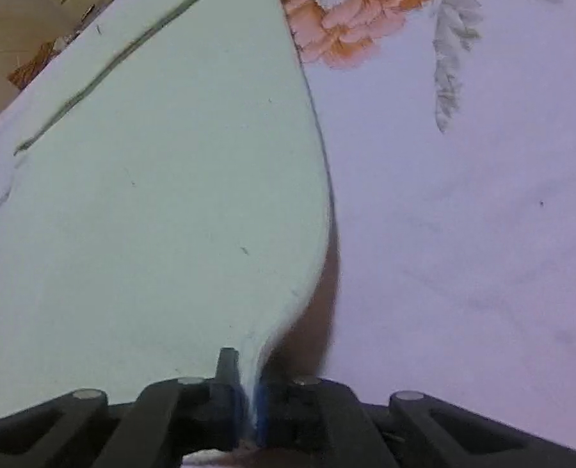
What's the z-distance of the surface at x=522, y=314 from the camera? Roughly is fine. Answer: 0.11 metres.
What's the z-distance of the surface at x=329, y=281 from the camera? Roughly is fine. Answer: 0.15 metres.
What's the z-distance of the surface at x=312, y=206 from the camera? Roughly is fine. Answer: 0.17 metres.
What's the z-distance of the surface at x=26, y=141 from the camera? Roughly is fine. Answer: 0.51 metres.
